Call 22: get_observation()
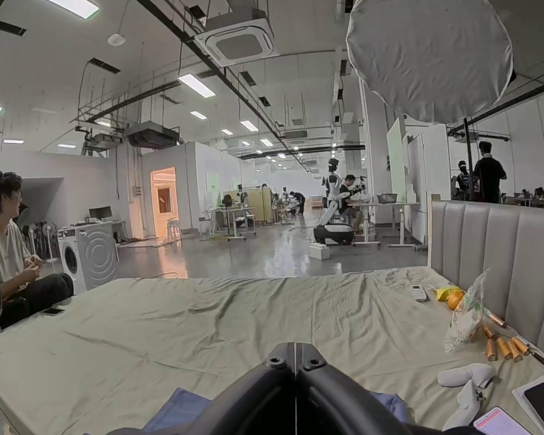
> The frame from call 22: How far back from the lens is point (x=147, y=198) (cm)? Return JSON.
{"value_cm": 773}
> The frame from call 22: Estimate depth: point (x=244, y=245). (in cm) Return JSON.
{"value_cm": 525}
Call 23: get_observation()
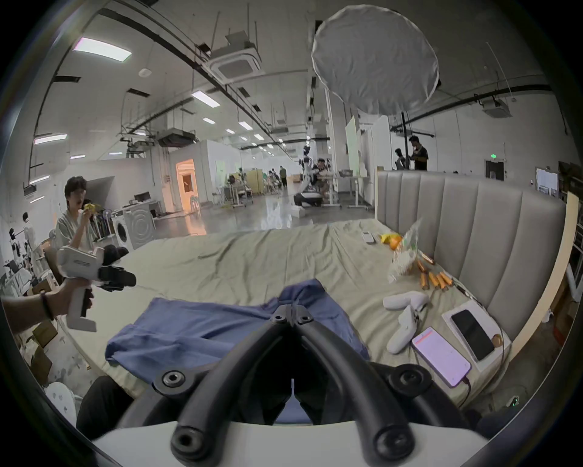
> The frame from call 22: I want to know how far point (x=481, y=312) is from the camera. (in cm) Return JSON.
{"value_cm": 44}
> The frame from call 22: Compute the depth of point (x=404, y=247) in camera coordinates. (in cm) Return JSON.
{"value_cm": 358}
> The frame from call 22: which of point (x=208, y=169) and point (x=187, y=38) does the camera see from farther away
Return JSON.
{"value": "point (x=208, y=169)"}
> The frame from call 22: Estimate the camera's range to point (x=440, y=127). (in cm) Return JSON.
{"value_cm": 234}
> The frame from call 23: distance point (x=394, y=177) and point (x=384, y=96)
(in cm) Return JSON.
{"value_cm": 62}
